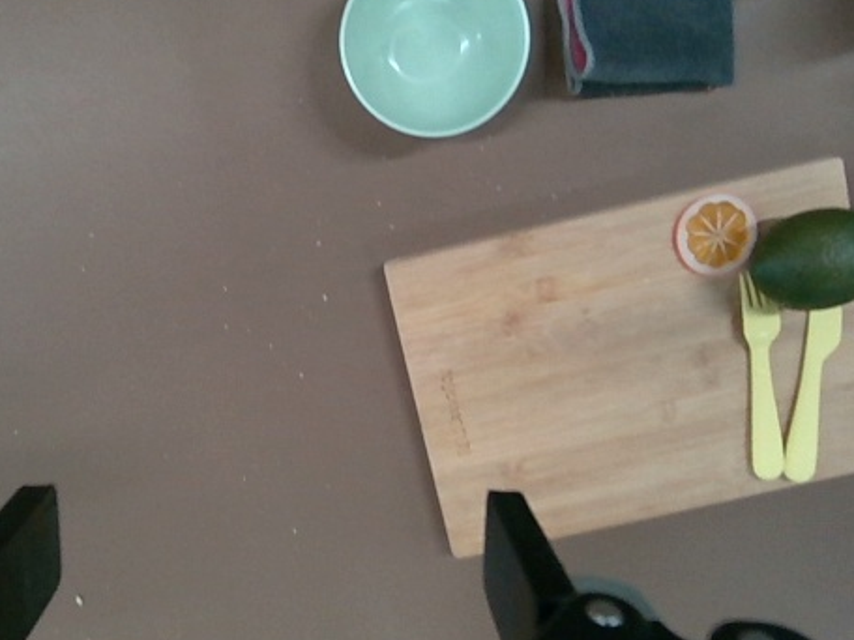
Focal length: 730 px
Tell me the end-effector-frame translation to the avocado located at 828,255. right: 32.9 centimetres / up: 1.9 centimetres / forward: 28.9 centimetres
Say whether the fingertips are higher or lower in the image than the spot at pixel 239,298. lower
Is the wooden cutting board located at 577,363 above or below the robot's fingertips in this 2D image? above
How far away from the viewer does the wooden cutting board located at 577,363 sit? 53.1 centimetres
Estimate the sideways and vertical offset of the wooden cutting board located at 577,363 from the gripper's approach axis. right: 19.8 centimetres / down: 7.0 centimetres
